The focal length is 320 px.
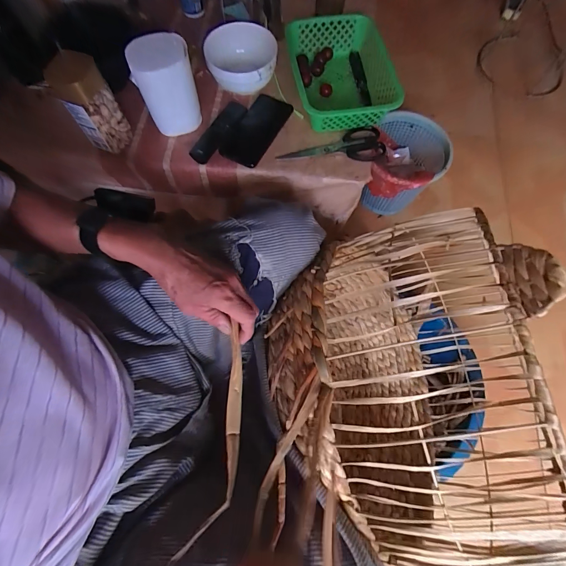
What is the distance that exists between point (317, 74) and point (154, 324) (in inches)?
22.86

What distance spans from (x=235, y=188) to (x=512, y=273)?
18.91 inches

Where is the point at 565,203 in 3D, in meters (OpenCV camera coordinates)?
(0.925, -0.260, 1.043)

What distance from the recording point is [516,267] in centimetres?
34.4

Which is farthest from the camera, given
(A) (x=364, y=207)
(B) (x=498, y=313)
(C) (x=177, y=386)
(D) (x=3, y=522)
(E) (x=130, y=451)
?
(A) (x=364, y=207)

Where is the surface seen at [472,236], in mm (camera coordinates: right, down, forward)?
(371, -92, 623)

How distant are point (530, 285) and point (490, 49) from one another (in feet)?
4.56

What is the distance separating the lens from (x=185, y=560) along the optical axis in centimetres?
35.3

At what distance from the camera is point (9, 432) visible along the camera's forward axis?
25.0 cm

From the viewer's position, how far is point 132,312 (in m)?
0.43

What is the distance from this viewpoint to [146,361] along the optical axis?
0.40m

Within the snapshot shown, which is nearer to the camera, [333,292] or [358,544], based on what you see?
[358,544]

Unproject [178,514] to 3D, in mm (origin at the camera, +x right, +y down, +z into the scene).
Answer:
(-131, 289, 396)

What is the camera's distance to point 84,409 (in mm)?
299

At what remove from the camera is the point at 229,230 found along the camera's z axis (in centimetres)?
46.2

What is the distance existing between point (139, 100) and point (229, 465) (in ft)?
2.27

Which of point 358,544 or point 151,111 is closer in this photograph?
point 358,544

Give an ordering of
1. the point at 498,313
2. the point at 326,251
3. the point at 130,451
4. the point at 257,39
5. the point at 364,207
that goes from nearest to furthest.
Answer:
the point at 130,451, the point at 326,251, the point at 257,39, the point at 498,313, the point at 364,207

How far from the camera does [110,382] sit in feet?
1.09

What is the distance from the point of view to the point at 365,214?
3.361 ft

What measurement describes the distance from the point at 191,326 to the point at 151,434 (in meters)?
0.15

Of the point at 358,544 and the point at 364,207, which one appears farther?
the point at 364,207

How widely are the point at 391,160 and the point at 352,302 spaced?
46.6cm
